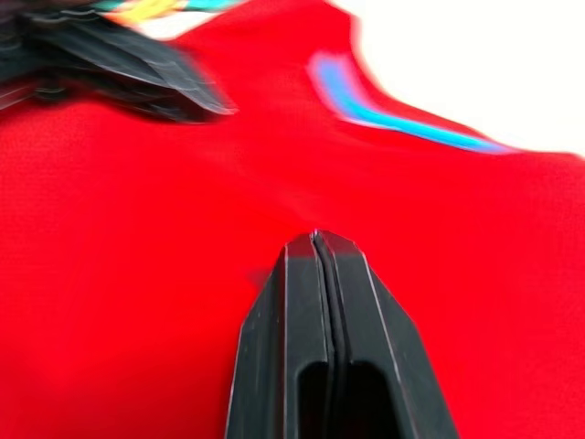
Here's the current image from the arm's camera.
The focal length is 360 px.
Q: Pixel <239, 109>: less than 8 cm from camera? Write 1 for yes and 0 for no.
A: 0
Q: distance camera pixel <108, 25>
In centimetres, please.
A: Pixel <108, 25> sits 14.1 cm from the camera.
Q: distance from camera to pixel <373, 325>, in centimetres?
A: The z-distance from the camera to pixel <373, 325> is 6.1 cm.
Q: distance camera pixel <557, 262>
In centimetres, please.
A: The camera's distance to pixel <557, 262> comes out to 10.0 cm.
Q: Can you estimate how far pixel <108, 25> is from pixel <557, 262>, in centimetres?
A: Taking depth into account, pixel <557, 262> and pixel <108, 25> are 17.7 cm apart.
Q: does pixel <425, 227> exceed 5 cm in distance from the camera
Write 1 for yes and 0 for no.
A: 1
